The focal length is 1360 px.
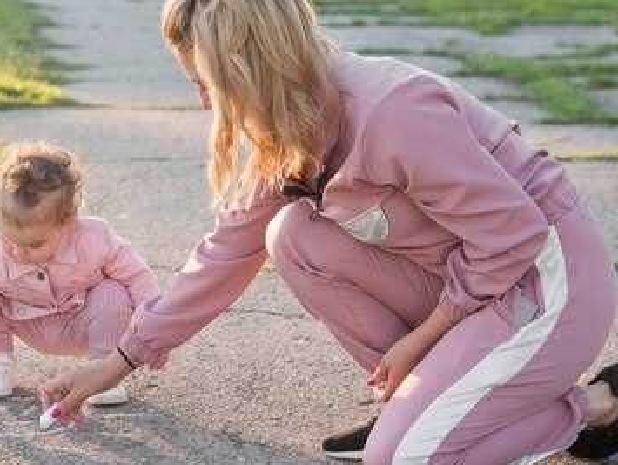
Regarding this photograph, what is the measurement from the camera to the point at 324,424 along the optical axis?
9.84 ft

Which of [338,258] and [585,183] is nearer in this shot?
[338,258]

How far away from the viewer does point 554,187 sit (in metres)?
2.81

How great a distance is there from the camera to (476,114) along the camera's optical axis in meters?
2.76

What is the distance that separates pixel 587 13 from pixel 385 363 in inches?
445

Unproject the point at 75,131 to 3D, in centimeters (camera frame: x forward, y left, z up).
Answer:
(666, 115, 50)

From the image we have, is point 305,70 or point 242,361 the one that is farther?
point 242,361

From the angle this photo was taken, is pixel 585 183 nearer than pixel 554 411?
No

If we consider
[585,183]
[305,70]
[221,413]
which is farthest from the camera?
[585,183]

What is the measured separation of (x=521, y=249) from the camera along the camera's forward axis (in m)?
2.64

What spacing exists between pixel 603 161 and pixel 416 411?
3.61m

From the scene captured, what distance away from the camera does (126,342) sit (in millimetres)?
2872

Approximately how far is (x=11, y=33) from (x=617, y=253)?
7.65m

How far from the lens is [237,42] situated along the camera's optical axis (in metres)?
2.49

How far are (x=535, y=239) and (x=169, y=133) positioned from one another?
4240 millimetres

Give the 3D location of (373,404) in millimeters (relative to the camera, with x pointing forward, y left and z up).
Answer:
(3135, -147, -395)

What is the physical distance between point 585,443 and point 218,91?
1.03 metres

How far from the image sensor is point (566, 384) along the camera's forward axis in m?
2.73

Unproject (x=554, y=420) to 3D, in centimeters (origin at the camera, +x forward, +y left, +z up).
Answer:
(272, -48, -37)

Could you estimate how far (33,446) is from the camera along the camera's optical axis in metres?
2.80

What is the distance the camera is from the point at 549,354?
2685 millimetres

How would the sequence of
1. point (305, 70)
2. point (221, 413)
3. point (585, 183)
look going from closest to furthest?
point (305, 70) < point (221, 413) < point (585, 183)

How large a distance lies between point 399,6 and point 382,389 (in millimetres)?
12649
